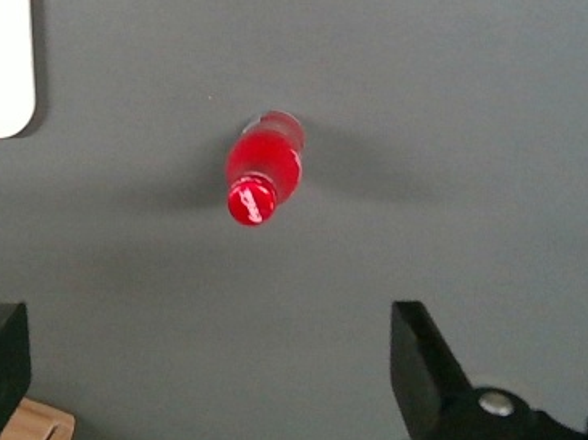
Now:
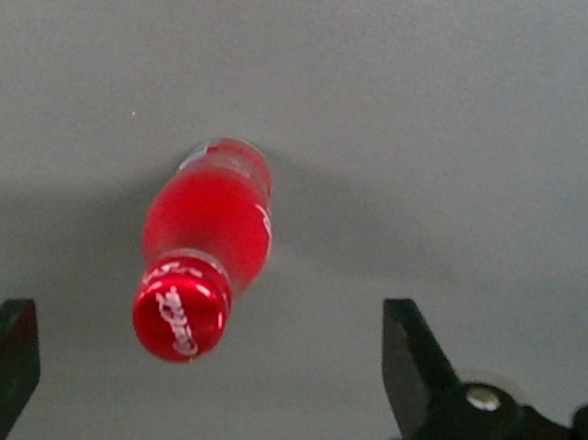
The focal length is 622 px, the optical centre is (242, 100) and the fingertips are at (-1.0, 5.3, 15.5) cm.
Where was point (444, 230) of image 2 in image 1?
[427, 166]
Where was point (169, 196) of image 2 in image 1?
[239, 146]
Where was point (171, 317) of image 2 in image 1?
[247, 203]
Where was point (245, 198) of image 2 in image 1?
[284, 146]
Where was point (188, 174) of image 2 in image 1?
[249, 133]
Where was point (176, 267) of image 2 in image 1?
[248, 179]
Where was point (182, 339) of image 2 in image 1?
[253, 214]
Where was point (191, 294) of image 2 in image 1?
[257, 192]
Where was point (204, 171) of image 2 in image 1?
[259, 131]
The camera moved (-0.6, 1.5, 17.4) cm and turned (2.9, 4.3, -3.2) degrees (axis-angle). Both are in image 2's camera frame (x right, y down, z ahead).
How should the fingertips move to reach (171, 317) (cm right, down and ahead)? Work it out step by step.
Same point in image 1: (247, 203)
Lens distortion: small
Without the rotation = (247, 203) rotated by (-2.9, -4.3, 3.2) degrees = (193, 235)
Shift in y = 235 - 317 = -82 px
Pixels from centre = 235 - 100 = 135 px
Depth = (focal length * move down - pixels from centre * move ahead) / shift = (622 * 1.5 - 135 * 17.4) / (-82) = (933 - 2349) / (-82) = -1416 / (-82) = 17.3 cm
Right of the camera = (x - centre x) * depth / focal length = (171 - 242) * 17.3 / 622 = -2.0 cm
Down from the camera = (y - centre y) * depth / focal length = (317 - 100) * 17.3 / 622 = 6.0 cm
Offset = (right, down, depth) - fingertips = (-2.0, 6.0, 17.3) - (-1.0, 5.3, 15.5) = (-1.0, 0.7, 1.8) cm
Between the fingers? no
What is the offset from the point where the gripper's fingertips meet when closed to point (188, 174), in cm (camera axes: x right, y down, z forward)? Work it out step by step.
Same point in image 1: (249, 133)
Lens distortion: small, but the shift is too small to rely on once the turn is undone
Estimated depth ≈ 26.1 cm
Right of the camera = (x - centre x) * depth / focal length = (188 - 242) * 26.1 / 622 = -2.3 cm
Down from the camera = (y - centre y) * depth / focal length = (174 - 100) * 26.1 / 622 = 3.1 cm
Offset = (right, down, depth) - fingertips = (-2.3, 3.1, 26.1) - (-1.0, 5.3, 15.5) = (-1.3, -2.2, 10.6) cm
Between the fingers? no
